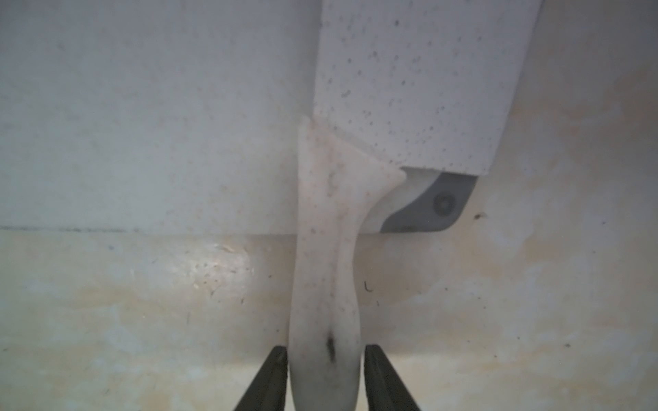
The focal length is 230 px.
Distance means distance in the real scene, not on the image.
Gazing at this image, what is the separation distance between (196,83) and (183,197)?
1.28 inches

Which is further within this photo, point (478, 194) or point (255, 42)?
point (478, 194)

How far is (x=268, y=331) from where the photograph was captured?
0.096 m

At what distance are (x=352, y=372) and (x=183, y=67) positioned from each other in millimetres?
103

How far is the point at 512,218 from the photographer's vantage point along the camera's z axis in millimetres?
91

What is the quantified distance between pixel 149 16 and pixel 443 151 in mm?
91

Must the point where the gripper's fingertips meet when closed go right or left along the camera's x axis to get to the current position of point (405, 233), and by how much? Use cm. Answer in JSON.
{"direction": "right", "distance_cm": 3.0}

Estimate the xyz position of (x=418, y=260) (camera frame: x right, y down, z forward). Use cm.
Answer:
(3.7, 1.8, 9.3)

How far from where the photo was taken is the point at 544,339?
0.110 metres

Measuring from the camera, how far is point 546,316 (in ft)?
0.349

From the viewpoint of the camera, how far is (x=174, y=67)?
0.065m

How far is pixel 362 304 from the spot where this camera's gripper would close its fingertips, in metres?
0.021

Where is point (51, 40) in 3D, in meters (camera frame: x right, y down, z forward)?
(-0.073, -0.043, 0.062)

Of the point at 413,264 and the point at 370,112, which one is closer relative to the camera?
the point at 370,112

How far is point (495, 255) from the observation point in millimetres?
95

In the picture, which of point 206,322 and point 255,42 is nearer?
point 255,42

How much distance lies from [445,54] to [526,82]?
3.5 centimetres

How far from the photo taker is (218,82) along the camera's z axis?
66mm

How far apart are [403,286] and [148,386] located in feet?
0.386

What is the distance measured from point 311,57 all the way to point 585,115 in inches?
3.88

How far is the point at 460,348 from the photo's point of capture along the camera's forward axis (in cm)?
10.7

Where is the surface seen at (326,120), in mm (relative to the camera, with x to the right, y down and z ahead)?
(0, -24, 64)

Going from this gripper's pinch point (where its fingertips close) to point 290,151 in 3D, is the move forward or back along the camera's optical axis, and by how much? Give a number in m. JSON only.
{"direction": "back", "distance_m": 0.023}

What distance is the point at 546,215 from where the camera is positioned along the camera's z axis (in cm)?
9.2

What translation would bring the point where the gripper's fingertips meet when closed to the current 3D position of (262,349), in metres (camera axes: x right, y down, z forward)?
(-0.028, 0.004, 0.003)
